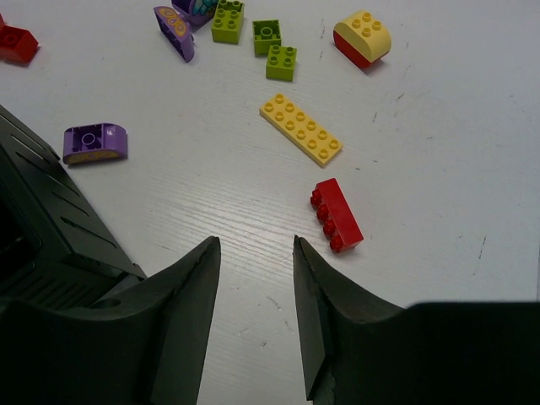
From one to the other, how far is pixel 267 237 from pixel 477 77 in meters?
0.320

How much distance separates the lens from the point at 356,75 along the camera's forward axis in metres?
0.390

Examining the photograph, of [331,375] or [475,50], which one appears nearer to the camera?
[331,375]

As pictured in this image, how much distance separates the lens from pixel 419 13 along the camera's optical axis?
42.4cm

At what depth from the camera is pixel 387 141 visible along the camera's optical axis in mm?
361

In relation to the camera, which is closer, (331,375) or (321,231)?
(331,375)

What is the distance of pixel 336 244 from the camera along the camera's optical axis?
0.298m

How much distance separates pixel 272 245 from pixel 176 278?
227 mm

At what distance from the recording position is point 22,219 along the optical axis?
19.0 cm

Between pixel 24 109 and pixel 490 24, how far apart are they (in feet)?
1.893

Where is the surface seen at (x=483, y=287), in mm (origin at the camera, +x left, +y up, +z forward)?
(-202, -75, 309)

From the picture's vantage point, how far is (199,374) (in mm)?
110

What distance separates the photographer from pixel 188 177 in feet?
1.125

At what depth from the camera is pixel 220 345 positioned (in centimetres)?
28.9

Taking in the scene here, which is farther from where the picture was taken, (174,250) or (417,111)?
(417,111)

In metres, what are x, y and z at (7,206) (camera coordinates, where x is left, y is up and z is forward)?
(0.157, 0.001, 0.194)

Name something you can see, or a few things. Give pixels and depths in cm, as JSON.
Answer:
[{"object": "red lego", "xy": [337, 215], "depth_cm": 29.7}, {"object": "flat yellow lego", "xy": [302, 129], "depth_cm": 34.9}, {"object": "yellow-and-red lego", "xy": [363, 38], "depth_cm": 36.0}]

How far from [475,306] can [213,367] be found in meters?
0.286
